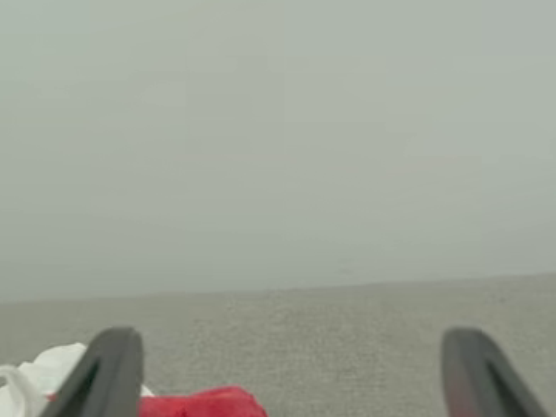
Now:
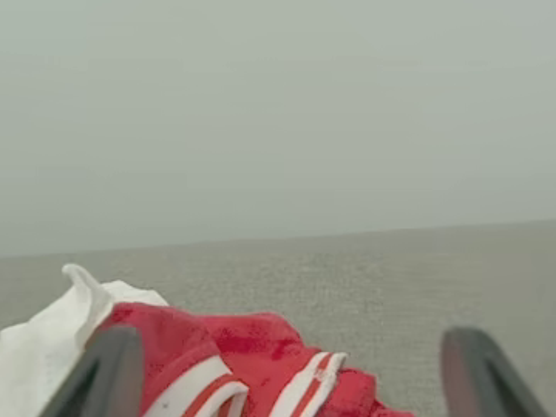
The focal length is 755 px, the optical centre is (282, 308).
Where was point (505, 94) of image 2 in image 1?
[483, 143]
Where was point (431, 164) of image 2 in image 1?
[408, 212]
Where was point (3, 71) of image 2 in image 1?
out of view
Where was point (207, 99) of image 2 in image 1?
[180, 144]
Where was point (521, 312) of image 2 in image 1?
hidden
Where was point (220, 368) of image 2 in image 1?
out of view
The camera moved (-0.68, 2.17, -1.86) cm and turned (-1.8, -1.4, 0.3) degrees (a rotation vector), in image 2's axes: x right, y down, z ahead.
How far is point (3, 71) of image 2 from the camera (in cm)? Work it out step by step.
Same point in image 1: out of view, so can't triangulate
Depth by eye ≈ 64.8 cm
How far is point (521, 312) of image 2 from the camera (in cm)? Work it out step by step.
Same point in image 1: hidden, so can't triangulate
Depth by eye ≈ 37.2 cm
